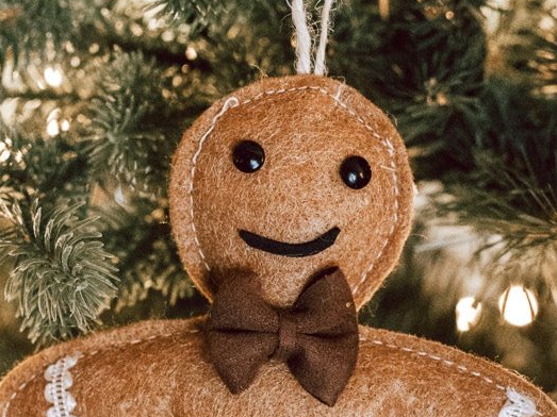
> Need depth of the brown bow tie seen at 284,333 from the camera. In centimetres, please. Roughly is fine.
24 cm.
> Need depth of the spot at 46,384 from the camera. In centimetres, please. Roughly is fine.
25 cm.
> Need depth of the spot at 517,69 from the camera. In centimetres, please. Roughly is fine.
29 cm.
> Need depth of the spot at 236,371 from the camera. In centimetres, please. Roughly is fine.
24 cm.
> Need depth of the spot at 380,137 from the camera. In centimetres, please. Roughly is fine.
24 cm.
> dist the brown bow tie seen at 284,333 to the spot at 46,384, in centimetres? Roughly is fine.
5 cm.
